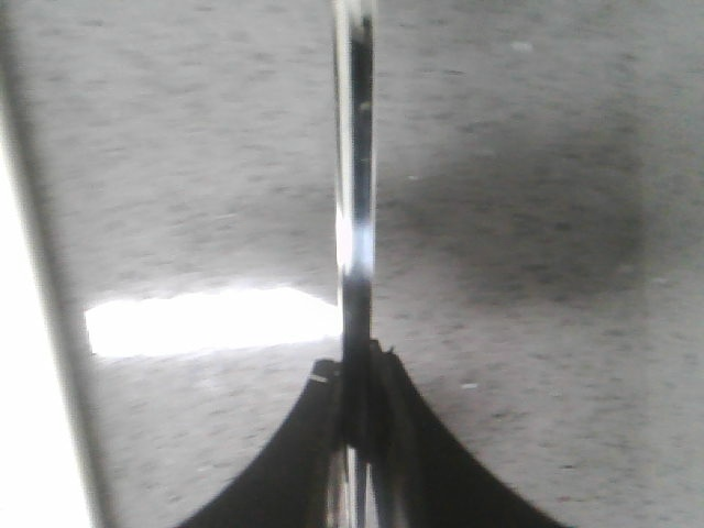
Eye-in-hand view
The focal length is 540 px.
Q: How far back from the lens is the metal utensil at x=354, y=164? Use millimetres.
A: Somewhere near 102 mm.
Q: How far back from the lens is point x=209, y=275? Use millimetres.
A: Roughly 206 mm from the viewpoint.
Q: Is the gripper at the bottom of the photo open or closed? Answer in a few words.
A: Closed, or nearly so.
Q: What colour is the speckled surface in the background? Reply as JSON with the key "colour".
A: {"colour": "grey"}
Q: Give an estimate of the distance between point x=474, y=355 and point x=637, y=329. Use millimetres.
A: Somewhere around 59 mm.
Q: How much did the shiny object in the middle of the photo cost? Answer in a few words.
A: Can't tell from the photo.
